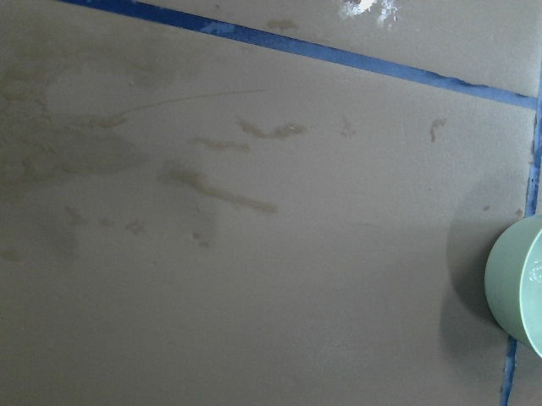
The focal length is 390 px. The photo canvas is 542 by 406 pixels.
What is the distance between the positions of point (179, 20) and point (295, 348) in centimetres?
22.6

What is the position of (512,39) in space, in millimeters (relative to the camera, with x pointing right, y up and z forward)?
(188, 129, 304)

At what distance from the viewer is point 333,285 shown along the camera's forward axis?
27.3 cm

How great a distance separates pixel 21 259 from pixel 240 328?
13.8cm

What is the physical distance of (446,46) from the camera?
0.953 feet

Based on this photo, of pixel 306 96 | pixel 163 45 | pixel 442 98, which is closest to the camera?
pixel 163 45

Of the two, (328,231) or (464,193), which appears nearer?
(328,231)

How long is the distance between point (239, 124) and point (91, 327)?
0.155 m

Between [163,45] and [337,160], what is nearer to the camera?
[163,45]

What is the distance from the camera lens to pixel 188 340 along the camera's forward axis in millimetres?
251

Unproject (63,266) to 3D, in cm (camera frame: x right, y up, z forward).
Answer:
(-12.3, -3.6, 23.3)

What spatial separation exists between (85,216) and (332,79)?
182 millimetres

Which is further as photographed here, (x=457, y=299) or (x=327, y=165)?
(x=457, y=299)

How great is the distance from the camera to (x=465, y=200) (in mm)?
297

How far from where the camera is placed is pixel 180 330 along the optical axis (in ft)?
0.819

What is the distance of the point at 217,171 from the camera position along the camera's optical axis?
0.253 metres

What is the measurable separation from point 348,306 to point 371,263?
0.034 m

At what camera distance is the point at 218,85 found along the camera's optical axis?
0.252 meters

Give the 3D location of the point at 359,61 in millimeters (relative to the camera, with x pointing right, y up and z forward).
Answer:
(61, 100, 274)

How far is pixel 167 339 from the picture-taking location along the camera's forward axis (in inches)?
9.75

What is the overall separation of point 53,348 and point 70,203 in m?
0.087

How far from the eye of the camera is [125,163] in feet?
0.787

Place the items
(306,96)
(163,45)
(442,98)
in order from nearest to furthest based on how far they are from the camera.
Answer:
1. (163,45)
2. (306,96)
3. (442,98)
